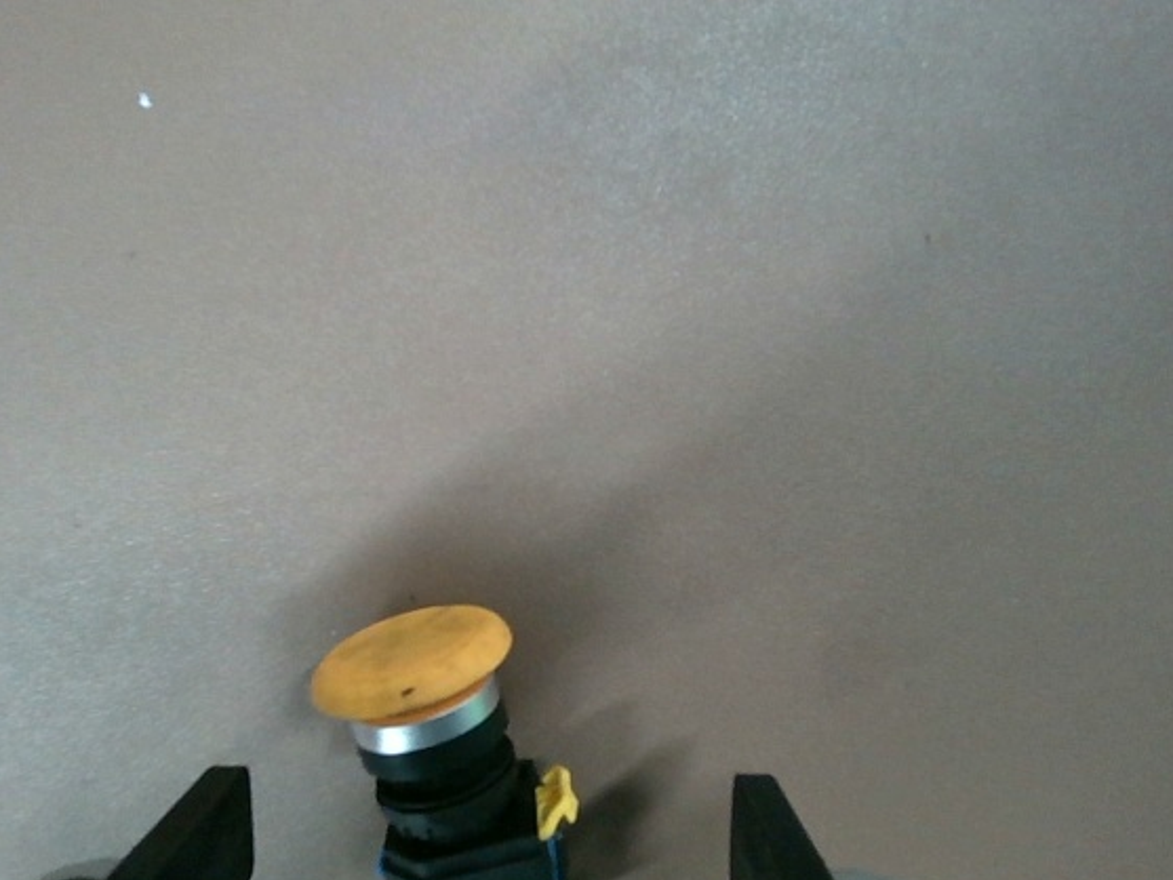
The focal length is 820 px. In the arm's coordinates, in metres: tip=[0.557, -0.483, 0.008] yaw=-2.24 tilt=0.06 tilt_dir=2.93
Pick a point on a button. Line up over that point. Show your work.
Button: pixel (458, 841)
Where the gripper would land: (492, 820)
Gap right in the picture ≈ -0.006 m
Gap up in the picture ≈ 0.001 m
Picture right, in the arm's axes = (cos(yaw), sin(yaw)) = (cos(-2.24), sin(-2.24)) = (-0.620, -0.784)
Picture up, in the arm's axes = (-sin(yaw), cos(yaw)) = (0.784, -0.620)
Move = gap right × picture right + gap up × picture up = -0.006 × (-0.620, -0.784) + 0.001 × (0.784, -0.620) = (0.005, 0.004) m
Goal = tip + move = (0.557, -0.483) + (0.005, 0.004) = (0.562, -0.479) m
Distance to move = √(0.005² + 0.004²) = 0.006 m
Lined up before moving (within 0.02 m)? 0.006 < 0.02, so yes
